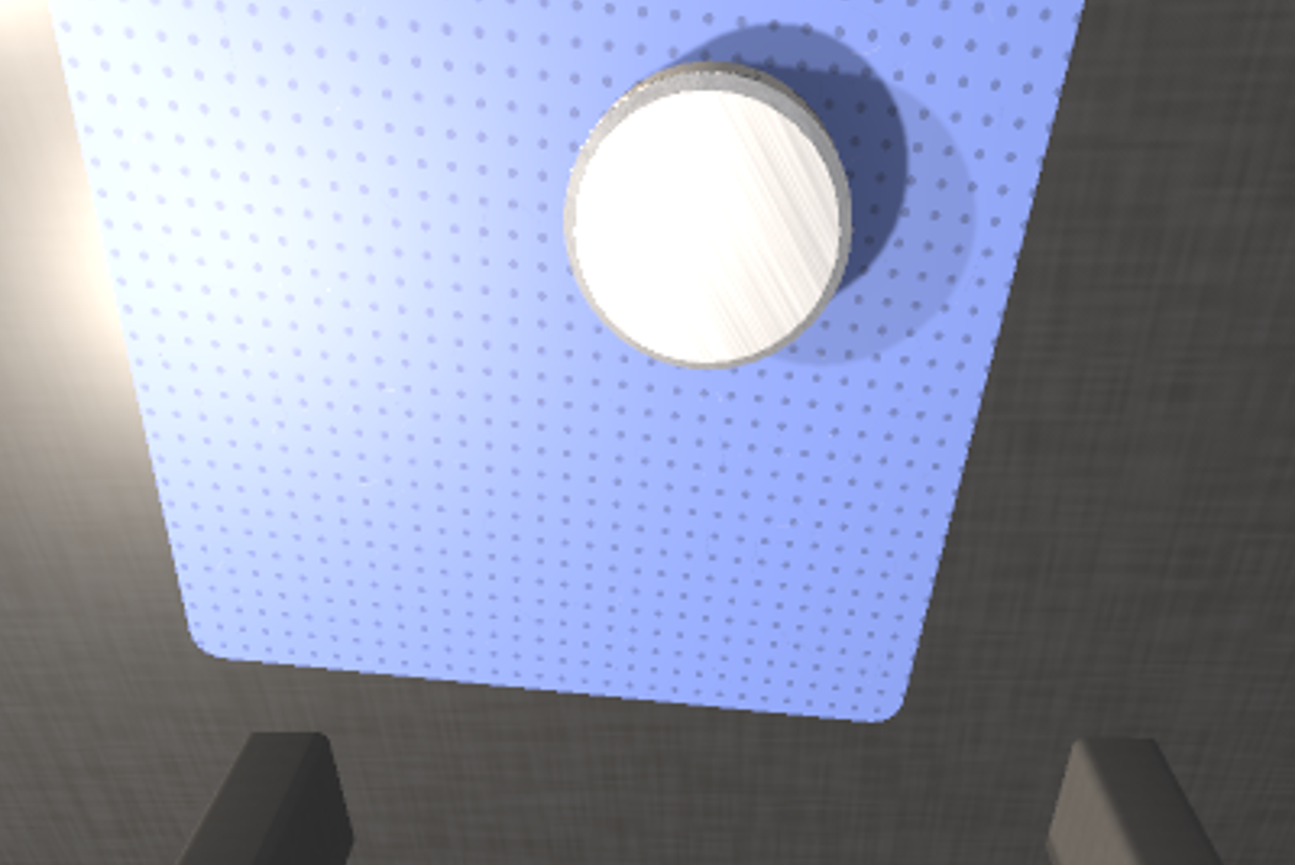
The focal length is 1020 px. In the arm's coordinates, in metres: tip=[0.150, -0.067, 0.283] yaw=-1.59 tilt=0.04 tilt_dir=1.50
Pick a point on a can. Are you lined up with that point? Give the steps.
Can: at (707, 215)
Going straight down, the gripper lands at: (731, 253)
Error right in the image ≈ -0.007 m
Error up in the image ≈ 0.011 m
Image right, in the arm's axes = (cos(yaw), sin(yaw)) = (cos(-1.59), sin(-1.59)) = (-0.019, -1.000)
Image up, in the arm's axes = (-sin(yaw), cos(yaw)) = (1.000, -0.019)
Move = error right × image right + error up × image up = -0.007 × (-0.019, -1.000) + 0.011 × (1.000, -0.019) = (0.011, 0.007) m
Target = tip + move = (0.150, -0.067) + (0.011, 0.007) = (0.161, -0.060) m
Length of the move = √(0.011² + 0.007²) = 0.013 m
Lined up (within 0.02 m)? 0.013 < 0.02, so yes
